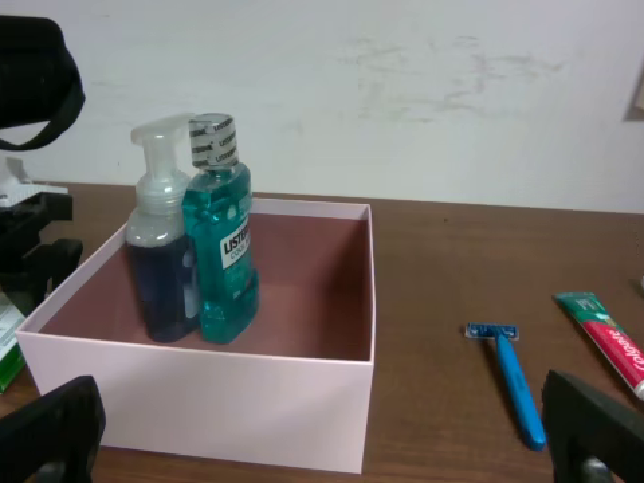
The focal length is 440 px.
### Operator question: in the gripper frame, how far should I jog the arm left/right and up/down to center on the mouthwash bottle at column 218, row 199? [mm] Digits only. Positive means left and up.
[66, -28]

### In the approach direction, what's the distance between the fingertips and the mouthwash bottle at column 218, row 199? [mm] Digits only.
212

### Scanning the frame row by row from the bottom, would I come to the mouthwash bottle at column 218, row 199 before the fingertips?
no

